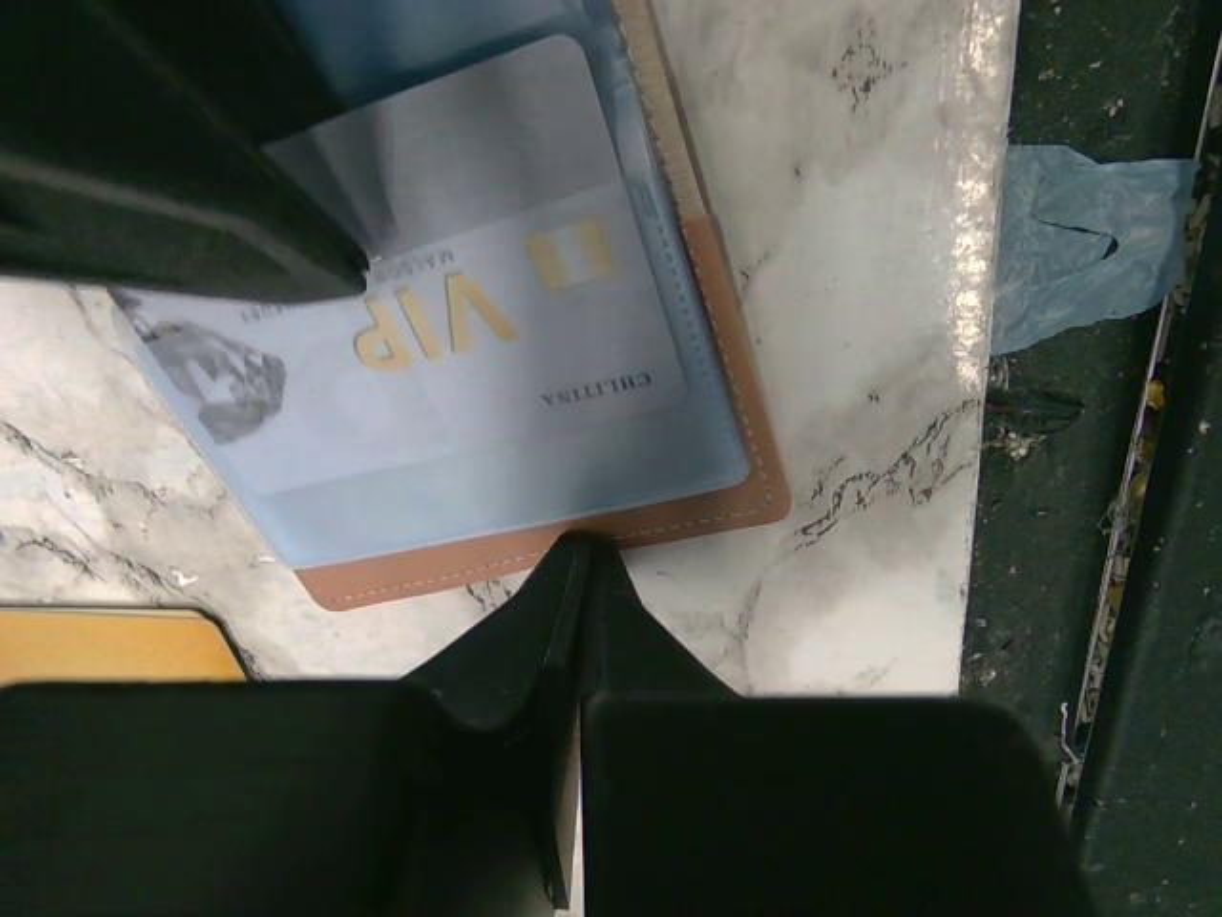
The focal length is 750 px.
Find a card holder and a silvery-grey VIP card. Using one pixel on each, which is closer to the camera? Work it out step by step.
Card holder: pixel (371, 526), depth ≈ 14.2 cm
Silvery-grey VIP card: pixel (506, 325), depth ≈ 11.5 cm
Compare the depths: 11.5 < 14.2
Answer: silvery-grey VIP card
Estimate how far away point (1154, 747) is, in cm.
16.2
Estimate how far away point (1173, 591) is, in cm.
13.8
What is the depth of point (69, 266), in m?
0.08
